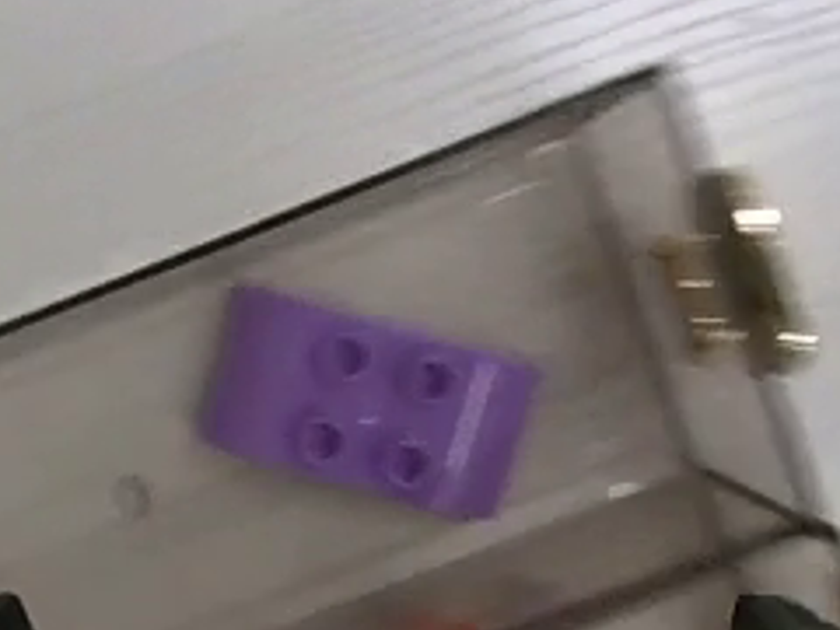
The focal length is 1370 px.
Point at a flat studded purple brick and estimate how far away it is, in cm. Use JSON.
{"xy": [369, 397], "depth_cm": 25.3}
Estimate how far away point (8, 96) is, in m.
0.260
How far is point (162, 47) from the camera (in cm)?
26.1
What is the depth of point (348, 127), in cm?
26.6
